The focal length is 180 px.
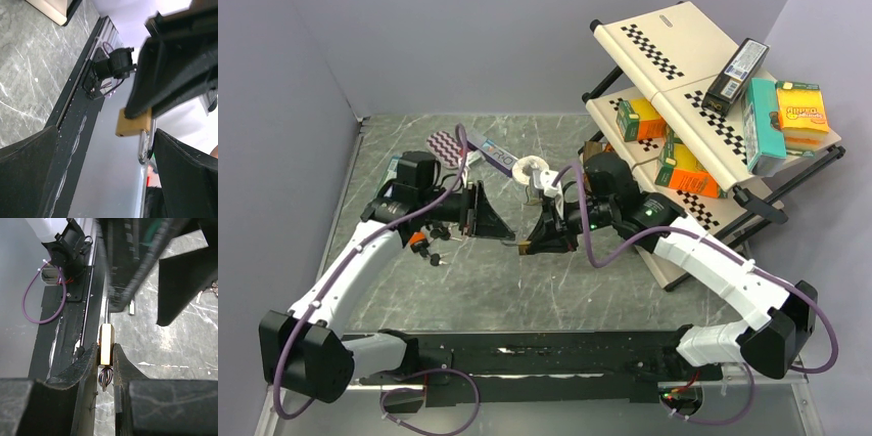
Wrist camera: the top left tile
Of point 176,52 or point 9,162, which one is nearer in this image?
point 9,162

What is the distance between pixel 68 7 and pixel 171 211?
54.3 cm

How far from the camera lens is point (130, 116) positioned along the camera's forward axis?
0.172 meters

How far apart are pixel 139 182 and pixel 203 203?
76.9 centimetres

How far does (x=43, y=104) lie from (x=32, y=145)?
0.332m

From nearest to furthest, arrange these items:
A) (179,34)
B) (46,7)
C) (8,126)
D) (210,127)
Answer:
(179,34), (8,126), (46,7), (210,127)

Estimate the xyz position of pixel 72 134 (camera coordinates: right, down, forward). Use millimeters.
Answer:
(-98, 69, 477)

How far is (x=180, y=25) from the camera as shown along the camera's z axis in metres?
0.165

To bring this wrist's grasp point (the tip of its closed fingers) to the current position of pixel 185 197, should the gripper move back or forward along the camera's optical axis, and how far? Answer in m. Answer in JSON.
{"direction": "back", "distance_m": 0.067}

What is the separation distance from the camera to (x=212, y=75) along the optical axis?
15.7 centimetres

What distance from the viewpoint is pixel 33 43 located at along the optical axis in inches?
16.41

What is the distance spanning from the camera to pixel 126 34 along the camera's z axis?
796 millimetres

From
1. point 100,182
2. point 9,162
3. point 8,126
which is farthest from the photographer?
point 100,182

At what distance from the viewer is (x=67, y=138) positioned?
18.17 inches

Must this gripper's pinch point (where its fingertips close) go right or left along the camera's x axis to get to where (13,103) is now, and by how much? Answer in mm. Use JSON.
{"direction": "left", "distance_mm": 187}

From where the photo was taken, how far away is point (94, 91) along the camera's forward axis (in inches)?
22.41

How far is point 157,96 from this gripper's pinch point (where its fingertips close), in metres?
0.057

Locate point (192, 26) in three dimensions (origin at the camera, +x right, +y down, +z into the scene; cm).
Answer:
(7.2, -7.1, 15.2)

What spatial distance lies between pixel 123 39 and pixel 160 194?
0.814 metres

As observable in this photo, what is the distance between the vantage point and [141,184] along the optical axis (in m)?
0.788

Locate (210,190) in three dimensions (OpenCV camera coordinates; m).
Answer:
(0.036, 0.028, 0.061)

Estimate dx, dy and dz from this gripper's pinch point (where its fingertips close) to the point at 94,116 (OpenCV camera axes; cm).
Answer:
(-4.3, 0.7, 41.8)

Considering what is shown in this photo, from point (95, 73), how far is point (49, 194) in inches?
14.69

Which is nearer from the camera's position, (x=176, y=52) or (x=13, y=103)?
(x=176, y=52)

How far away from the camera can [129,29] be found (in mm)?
772

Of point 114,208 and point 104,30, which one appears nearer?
point 114,208

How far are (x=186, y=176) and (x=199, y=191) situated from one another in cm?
1.2
